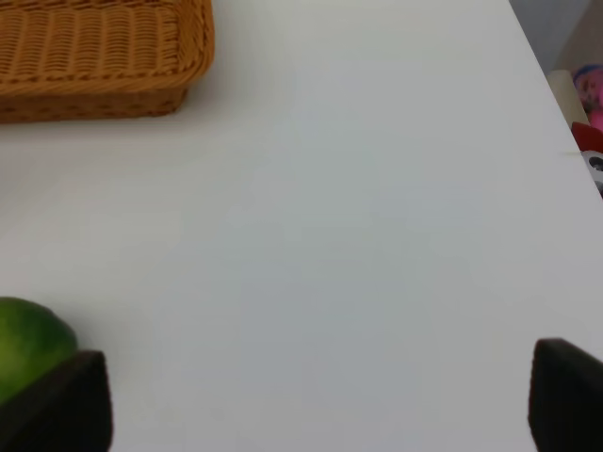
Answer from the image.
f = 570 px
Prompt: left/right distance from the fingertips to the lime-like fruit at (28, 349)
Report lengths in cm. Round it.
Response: Maybe 15cm left.

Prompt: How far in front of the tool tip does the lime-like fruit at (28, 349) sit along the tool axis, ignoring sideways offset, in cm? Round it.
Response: 17cm or so.

